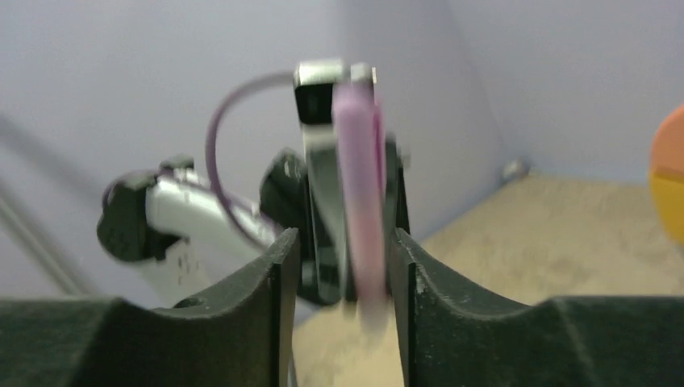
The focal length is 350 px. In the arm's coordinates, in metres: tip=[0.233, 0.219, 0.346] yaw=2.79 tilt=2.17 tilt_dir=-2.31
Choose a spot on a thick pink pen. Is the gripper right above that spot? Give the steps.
Thick pink pen: pixel (369, 262)
Spot straight below the gripper: (363, 267)
Offset right in the picture: about 0.002 m
Offset up in the picture: about 0.003 m
Picture right, in the arm's axes = (cos(yaw), sin(yaw)) = (cos(2.79), sin(2.79)) = (-0.939, 0.344)
Picture up, in the arm's axes = (-sin(yaw), cos(yaw)) = (-0.344, -0.939)
Move = offset right * picture right + offset up * picture up = 0.002 * (-0.939, 0.344) + 0.003 * (-0.344, -0.939) = (-0.003, -0.002) m
Target = tip + move = (0.233, 0.219) + (-0.003, -0.002) = (0.230, 0.217) m
Distance to move = sqrt((-0.003)^2 + (-0.002)^2) = 0.004 m
Lined up (within 0.02 m)? 0.004 < 0.02, so yes
